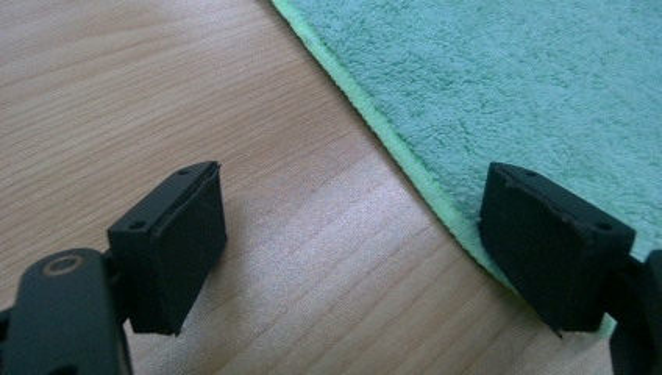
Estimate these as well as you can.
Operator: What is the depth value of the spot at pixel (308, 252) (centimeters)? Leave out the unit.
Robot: 10.1
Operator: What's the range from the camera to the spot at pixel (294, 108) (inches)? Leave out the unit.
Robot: 4.8
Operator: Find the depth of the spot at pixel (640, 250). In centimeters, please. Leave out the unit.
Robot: 8.7
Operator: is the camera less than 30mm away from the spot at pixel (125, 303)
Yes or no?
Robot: No
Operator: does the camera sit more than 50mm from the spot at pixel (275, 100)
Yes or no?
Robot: Yes
